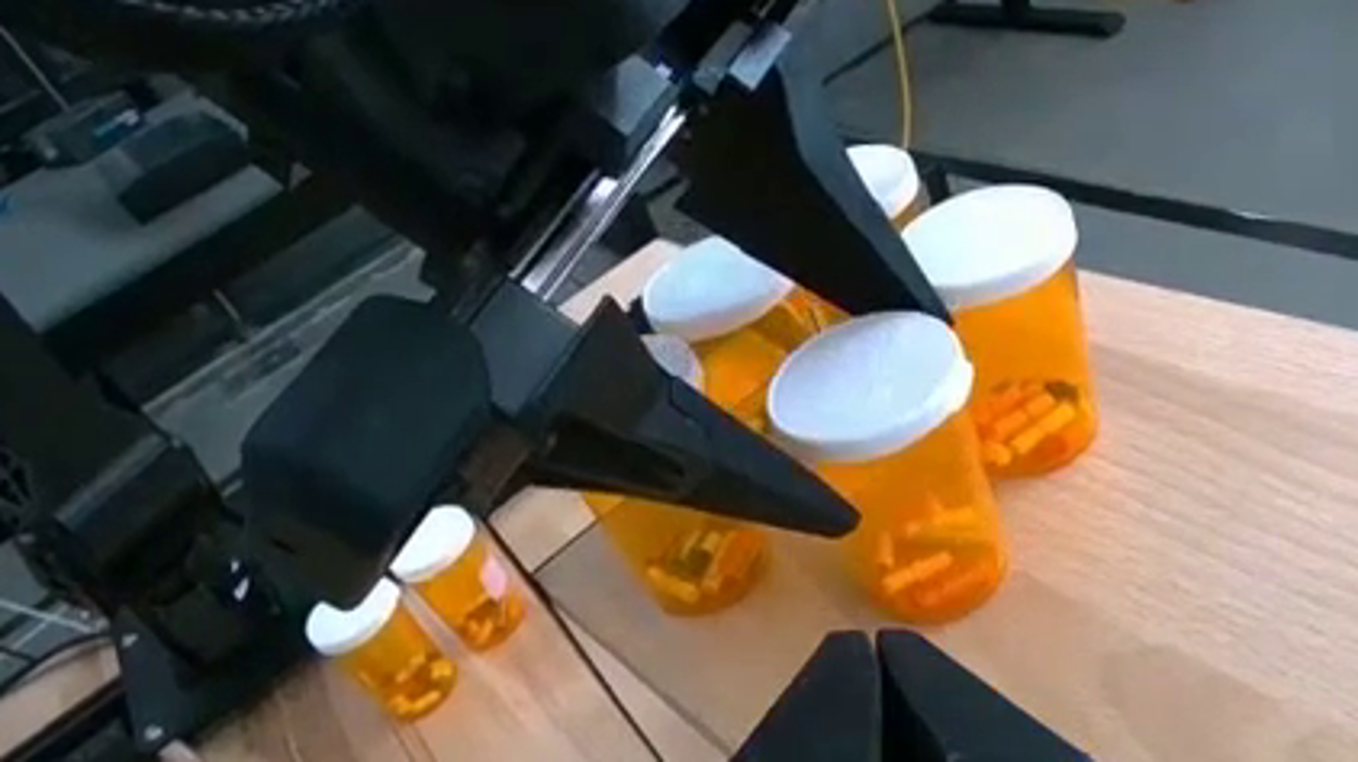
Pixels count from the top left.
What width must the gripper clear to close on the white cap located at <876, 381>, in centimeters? about 4.6 centimeters
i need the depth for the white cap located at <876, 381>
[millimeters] about 234 millimeters
